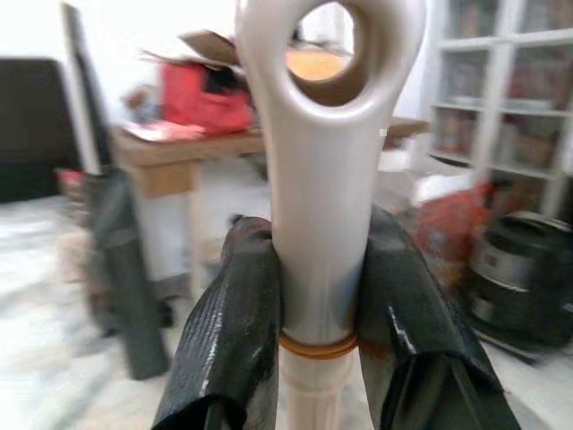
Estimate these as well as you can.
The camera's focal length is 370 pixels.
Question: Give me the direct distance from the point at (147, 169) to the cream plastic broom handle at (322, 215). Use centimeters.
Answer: roughly 84 centimeters

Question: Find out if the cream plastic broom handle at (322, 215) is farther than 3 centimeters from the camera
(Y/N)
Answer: Y

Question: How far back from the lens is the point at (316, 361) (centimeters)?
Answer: roughly 9 centimeters

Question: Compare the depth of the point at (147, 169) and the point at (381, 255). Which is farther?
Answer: the point at (147, 169)

